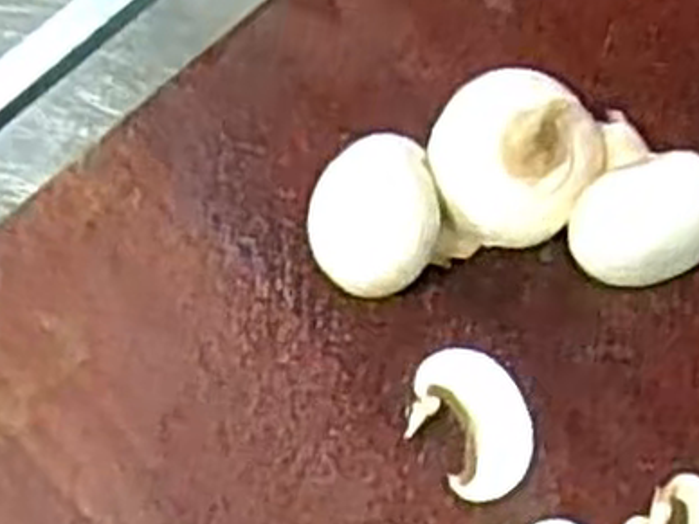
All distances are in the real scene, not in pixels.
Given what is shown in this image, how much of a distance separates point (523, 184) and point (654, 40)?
5.7 cm

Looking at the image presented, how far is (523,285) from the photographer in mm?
320

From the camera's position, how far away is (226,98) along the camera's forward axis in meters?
0.319

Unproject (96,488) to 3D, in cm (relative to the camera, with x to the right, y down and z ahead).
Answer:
(-6.0, 5.4, 31.3)

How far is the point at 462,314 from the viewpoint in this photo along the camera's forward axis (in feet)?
1.049

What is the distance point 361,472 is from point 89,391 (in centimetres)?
6.7

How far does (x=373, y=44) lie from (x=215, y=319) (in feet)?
0.249

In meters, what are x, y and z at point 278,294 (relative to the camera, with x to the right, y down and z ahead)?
(-0.017, 0.008, 0.318)

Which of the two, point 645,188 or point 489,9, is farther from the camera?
point 489,9

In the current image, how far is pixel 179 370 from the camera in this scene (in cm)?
31.5

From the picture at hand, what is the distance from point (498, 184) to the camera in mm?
299

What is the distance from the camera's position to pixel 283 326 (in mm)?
317

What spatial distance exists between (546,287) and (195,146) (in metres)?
0.090

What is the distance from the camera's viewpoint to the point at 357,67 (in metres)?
0.321

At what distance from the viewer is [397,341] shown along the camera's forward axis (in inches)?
12.54

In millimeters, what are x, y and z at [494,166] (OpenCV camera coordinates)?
(32, -21, 299)

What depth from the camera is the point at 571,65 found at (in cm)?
32.3

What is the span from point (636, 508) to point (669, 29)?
11.6cm
